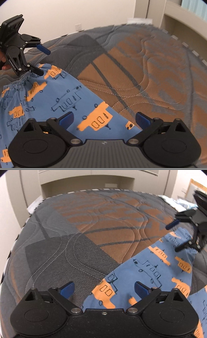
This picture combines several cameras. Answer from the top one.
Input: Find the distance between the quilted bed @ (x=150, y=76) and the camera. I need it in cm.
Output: 28.2 cm
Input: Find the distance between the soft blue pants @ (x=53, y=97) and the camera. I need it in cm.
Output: 22.3 cm
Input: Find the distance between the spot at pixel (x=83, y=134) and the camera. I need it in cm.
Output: 17.2 cm
